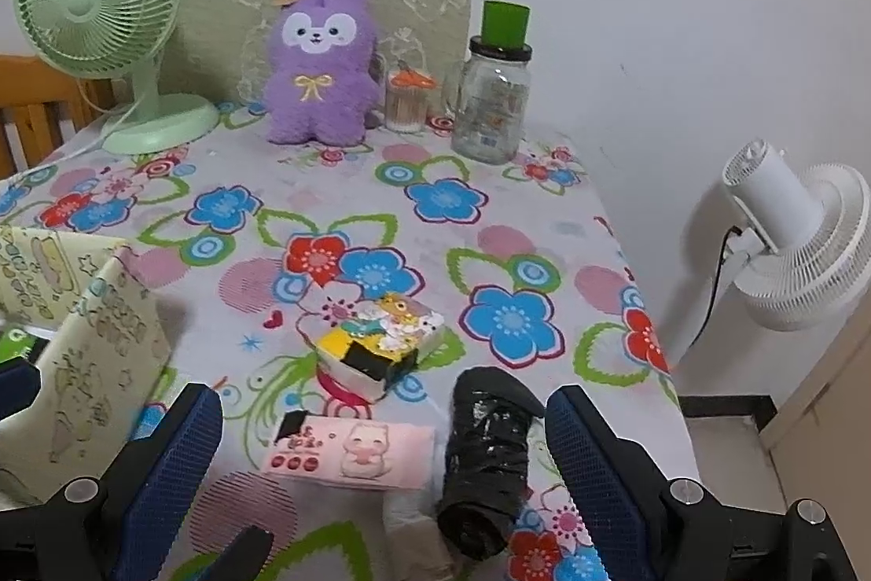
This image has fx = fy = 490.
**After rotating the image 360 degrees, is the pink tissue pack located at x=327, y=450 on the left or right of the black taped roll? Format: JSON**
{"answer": "left"}

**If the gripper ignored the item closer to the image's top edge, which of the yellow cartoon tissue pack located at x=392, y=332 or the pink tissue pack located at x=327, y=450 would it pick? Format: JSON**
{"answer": "the pink tissue pack"}

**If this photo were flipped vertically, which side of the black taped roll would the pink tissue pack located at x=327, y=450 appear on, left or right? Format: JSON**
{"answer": "left"}

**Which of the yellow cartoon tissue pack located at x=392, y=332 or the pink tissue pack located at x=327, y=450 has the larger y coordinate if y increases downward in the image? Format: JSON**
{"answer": "the pink tissue pack"}

